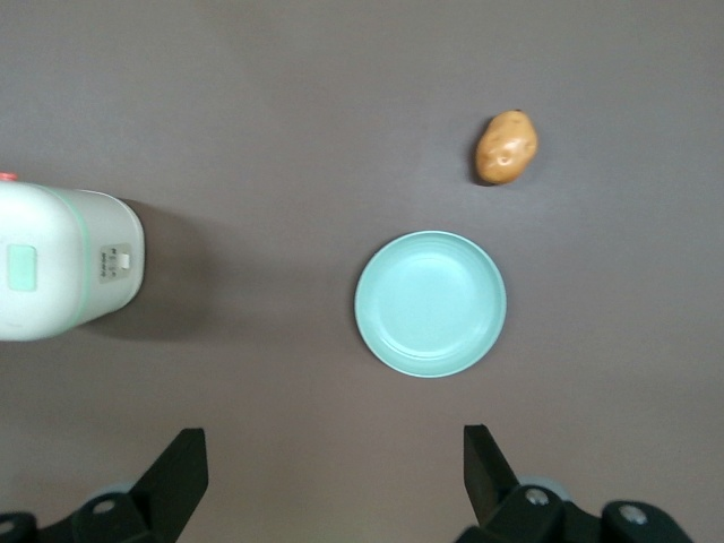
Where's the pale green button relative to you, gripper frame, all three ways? 326 mm to the left, 36 mm up and 267 mm forward
